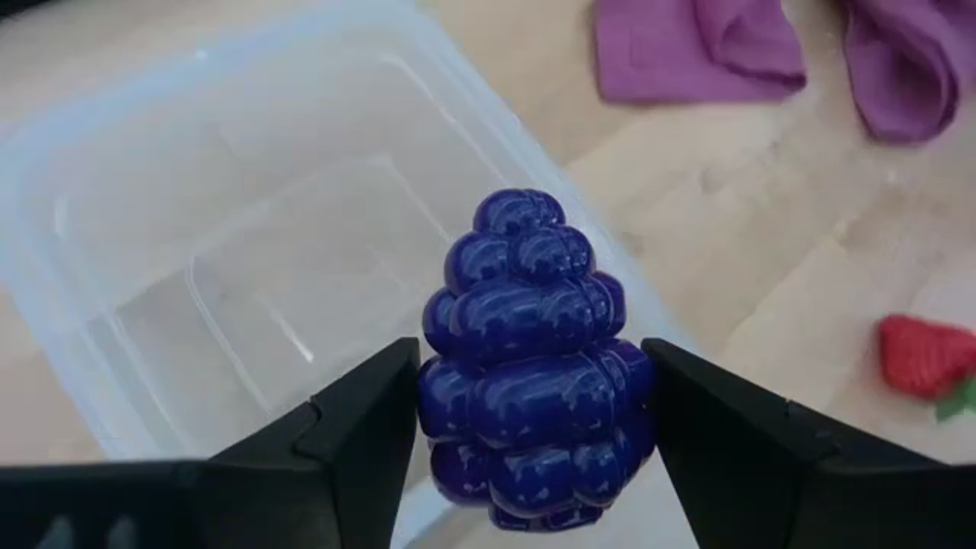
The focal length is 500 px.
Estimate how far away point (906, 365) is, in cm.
19.4
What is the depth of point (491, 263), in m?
0.097
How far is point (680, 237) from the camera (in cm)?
20.5
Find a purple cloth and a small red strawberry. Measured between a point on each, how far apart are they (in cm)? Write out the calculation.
Purple cloth: pixel (687, 51), depth ≈ 23.0 cm
Small red strawberry: pixel (926, 348), depth ≈ 19.0 cm
Gap in the image plane ≈ 15.5 cm
Depth gap = 23.0 - 19.0 = 4.0 cm
Straight-line distance = √(gap in the image plane² + depth gap²) = √(15.5² + 4.0²) = 16.0 cm
